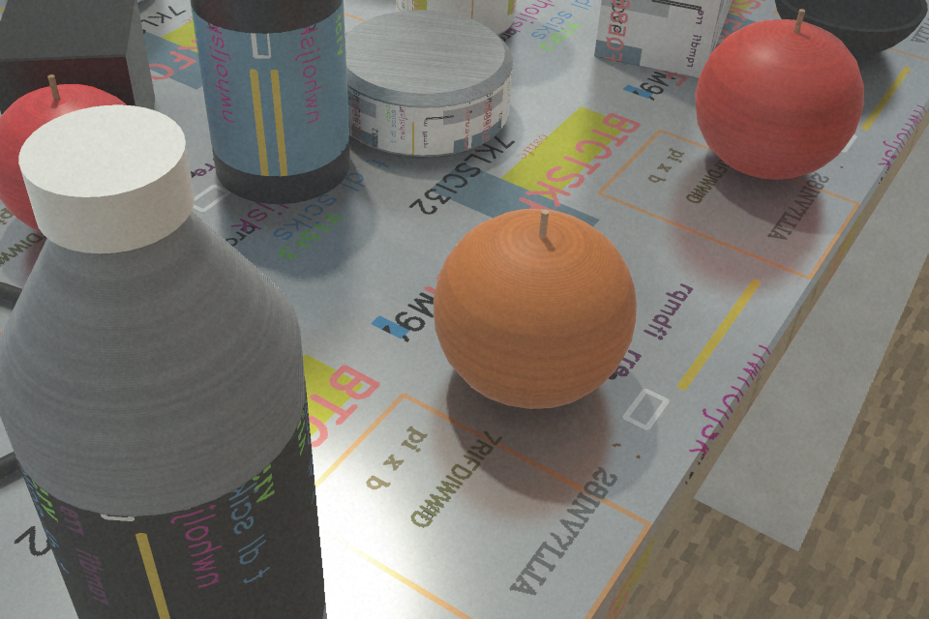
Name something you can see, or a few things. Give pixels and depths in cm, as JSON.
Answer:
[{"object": "bowl", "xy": [860, 18], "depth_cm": 60.3}]

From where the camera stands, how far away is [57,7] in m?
0.475

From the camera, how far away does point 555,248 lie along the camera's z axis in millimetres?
351

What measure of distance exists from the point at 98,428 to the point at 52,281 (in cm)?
3.0

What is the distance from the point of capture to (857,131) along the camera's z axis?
1.733 ft

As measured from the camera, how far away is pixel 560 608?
327 mm

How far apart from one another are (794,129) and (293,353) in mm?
293

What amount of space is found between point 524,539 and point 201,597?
12.6 centimetres

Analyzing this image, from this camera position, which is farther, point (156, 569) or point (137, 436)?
point (156, 569)

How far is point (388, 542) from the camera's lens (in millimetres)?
343

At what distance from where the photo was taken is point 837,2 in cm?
60.9

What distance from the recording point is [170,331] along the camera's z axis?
20.9 centimetres

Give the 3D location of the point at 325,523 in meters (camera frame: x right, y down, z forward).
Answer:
(-0.045, 0.069, 0.347)

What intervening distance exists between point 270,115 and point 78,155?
244 millimetres

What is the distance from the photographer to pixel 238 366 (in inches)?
8.62

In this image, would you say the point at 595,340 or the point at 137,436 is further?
the point at 595,340

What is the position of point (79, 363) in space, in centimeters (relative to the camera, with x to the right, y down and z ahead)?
(-7.5, 1.0, 20.8)

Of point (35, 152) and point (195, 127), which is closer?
point (35, 152)
